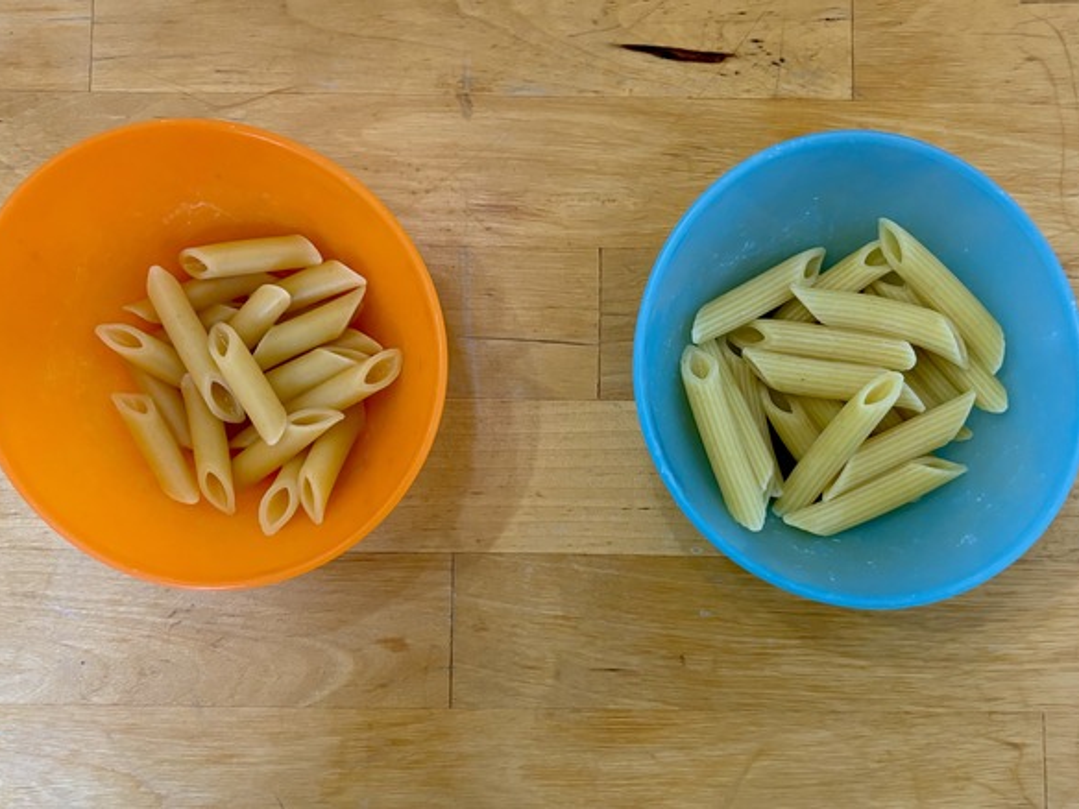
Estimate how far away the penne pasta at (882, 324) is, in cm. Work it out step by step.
Endpoints: (793, 292), (963, 342)
Physical size ≈ 5.3 cm
Size in the image = √((963 − 793)² + (342 − 292)²) = 177 px
Focal length ≈ 1060 px
Distance = focal length × physical size / size in the image = 1060 × 5.3 / 177 = 31.7 cm
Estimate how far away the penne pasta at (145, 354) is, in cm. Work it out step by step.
Endpoints: (98, 326), (184, 376)
Physical size ≈ 3.0 cm
Size in the image = √((184 − 98)² + (376 − 326)²) = 99 px
Distance = focal length × physical size / size in the image = 1060 × 3.0 / 99 = 32.1 cm
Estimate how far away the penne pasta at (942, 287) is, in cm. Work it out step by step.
Endpoints: (878, 222), (1004, 360)
Physical size ≈ 5.6 cm
Size in the image = √((1004 − 878)² + (360 − 222)²) = 187 px
Distance = focal length × physical size / size in the image = 1060 × 5.6 / 187 = 31.7 cm
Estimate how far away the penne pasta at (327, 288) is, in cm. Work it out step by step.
Endpoints: (288, 310), (365, 281)
Physical size ≈ 2.5 cm
Size in the image = √((365 − 288)² + (310 − 281)²) = 82 px
Distance = focal length × physical size / size in the image = 1060 × 2.5 / 82 = 32.3 cm
